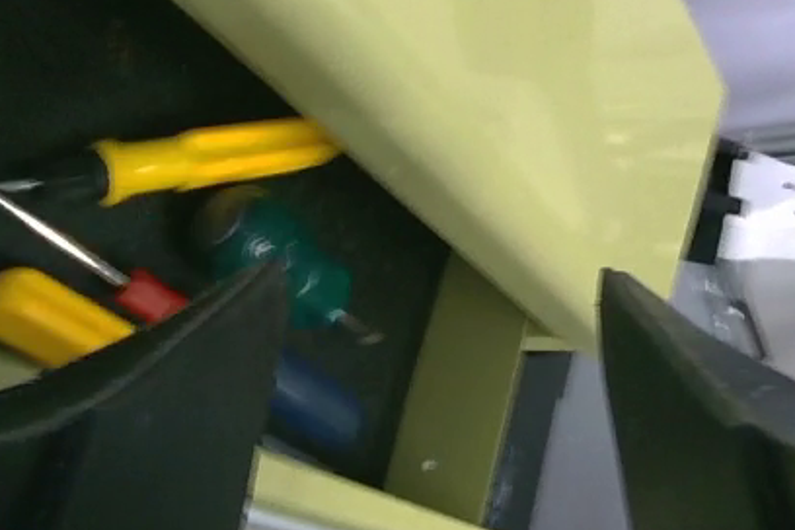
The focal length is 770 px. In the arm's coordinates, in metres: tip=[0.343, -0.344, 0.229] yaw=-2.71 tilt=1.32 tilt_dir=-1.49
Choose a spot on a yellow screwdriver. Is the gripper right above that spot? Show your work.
Yellow screwdriver: pixel (115, 170)
Spot straight below the gripper: (105, 316)
Error right in the image ≈ -0.009 m
Error up in the image ≈ 0.040 m
Image right, in the arm's axes = (cos(yaw), sin(yaw)) = (cos(-2.71), sin(-2.71)) = (-0.908, -0.418)
Image up, in the arm's axes = (-sin(yaw), cos(yaw)) = (0.418, -0.908)
Move = error right × image right + error up × image up = -0.009 × (-0.908, -0.418) + 0.040 × (0.418, -0.908) = (0.025, -0.033) m
New position = tip + move = (0.343, -0.344) + (0.025, -0.033) = (0.368, -0.377) m
Distance to move = √(0.025² + (-0.033)²) = 0.041 m
Lined up (within 0.02 m)? 0.041 ≥ 0.02, so no
